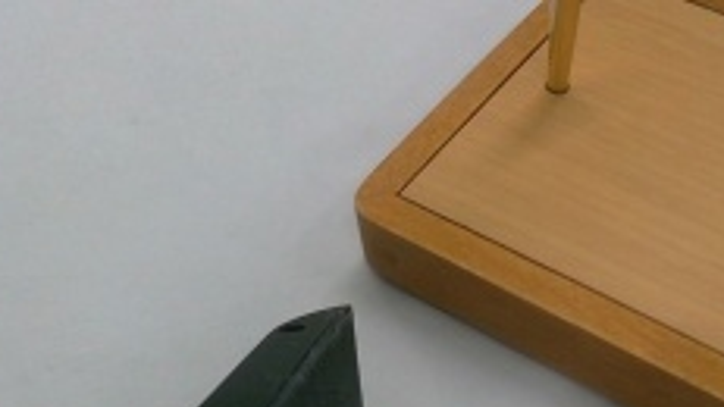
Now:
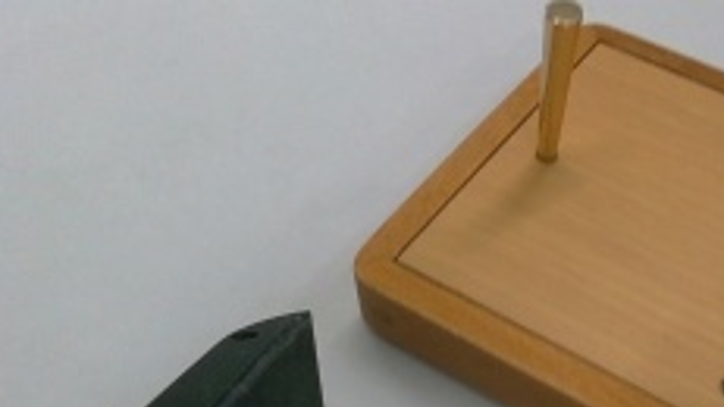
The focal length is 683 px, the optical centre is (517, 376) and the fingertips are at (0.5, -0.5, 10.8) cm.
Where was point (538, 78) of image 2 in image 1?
[546, 10]
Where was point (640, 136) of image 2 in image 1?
[656, 66]
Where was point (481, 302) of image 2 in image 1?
[490, 235]
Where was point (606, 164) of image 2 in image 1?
[620, 95]
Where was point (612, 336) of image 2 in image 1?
[630, 269]
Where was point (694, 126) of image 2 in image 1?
[713, 56]
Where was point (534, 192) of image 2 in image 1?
[544, 124]
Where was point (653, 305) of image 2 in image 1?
[673, 237]
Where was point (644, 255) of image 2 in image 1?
[662, 186]
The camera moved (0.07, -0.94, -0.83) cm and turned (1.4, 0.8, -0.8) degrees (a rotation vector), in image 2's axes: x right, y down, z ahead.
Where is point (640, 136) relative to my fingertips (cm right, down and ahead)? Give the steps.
In image 1: (656, 66)
Lens distortion: small
With the camera's turn undone = (656, 66) rotated by (-1.4, -0.8, 0.8) degrees = (649, 89)
Disparity in y = 89 - 136 = -47 px
Pixels from centre = 89 - 376 = -287 px
Depth = (focal length * move down - pixels from centre * move ahead) / disparity = (683 * (-0.94) - (-287) * (-0.83)) / (-47) = (-642.02 - 238.21) / (-47) = -880.23 / (-47) = 18.7 cm
Right of the camera = (x - centre x) * depth / focal length = (640 - 517) * 18.7 / 683 = 3.4 cm
Down from the camera = (y - centre y) * depth / focal length = (136 - 376) * 18.7 / 683 = -6.6 cm
From the fingertips = (right, down, depth) - fingertips = (3.4, -6.6, 18.7) - (0.5, -0.5, 10.8) = (2.9, -6.1, 7.9) cm
Is that point where the fingertips would close? no
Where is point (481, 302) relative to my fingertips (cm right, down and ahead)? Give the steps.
In image 1: (490, 235)
Lens distortion: small
With the camera's turn undone = (490, 235) rotated by (-1.4, -0.8, 0.8) degrees = (482, 252)
Disparity in y = 252 - 302 = -50 px
Pixels from centre = 252 - 376 = -124 px
Depth = (focal length * move down - pixels from centre * move ahead) / disparity = (683 * (-0.94) - (-124) * (-0.83)) / (-50) = (-642.02 - 102.92) / (-50) = -744.94 / (-50) = 14.9 cm
Right of the camera = (x - centre x) * depth / focal length = (481 - 517) * 14.9 / 683 = -0.8 cm
Down from the camera = (y - centre y) * depth / focal length = (302 - 376) * 14.9 / 683 = -1.6 cm
From the fingertips = (right, down, depth) - fingertips = (-0.8, -1.6, 14.9) - (0.5, -0.5, 10.8) = (-1.3, -1.1, 4.1) cm
Is that point where the fingertips would close? no
